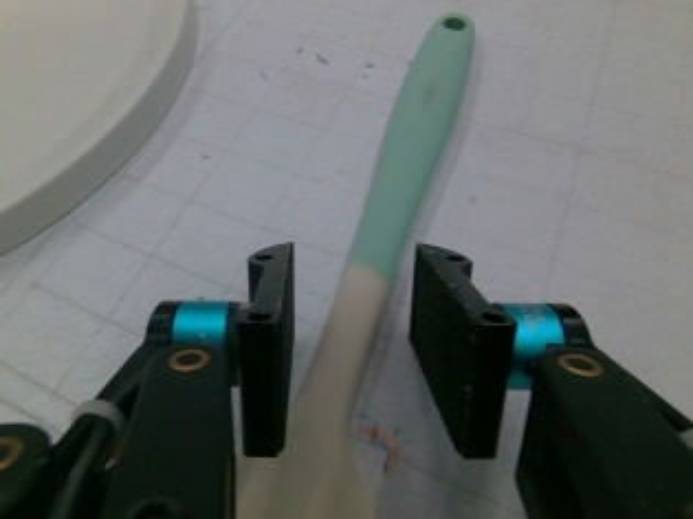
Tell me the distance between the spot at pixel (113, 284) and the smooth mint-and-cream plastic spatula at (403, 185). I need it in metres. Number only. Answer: 0.081
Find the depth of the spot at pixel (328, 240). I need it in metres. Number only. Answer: 0.127
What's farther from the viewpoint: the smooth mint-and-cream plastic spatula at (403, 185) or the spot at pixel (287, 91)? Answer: spot at pixel (287, 91)
